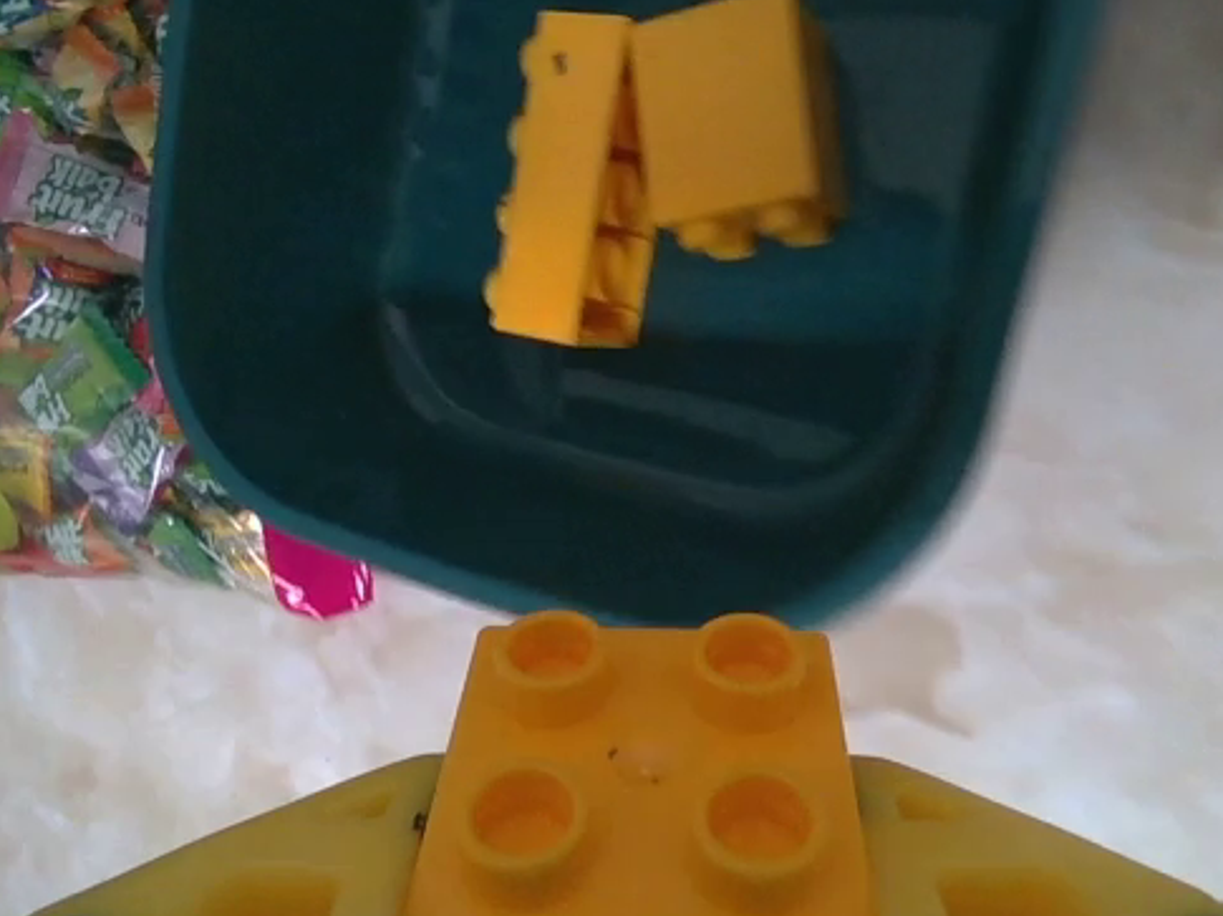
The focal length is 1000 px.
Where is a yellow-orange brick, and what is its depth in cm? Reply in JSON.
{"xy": [641, 864], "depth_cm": 6.0}
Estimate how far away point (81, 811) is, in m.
0.31
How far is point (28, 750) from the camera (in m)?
0.32
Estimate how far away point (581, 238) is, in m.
0.20
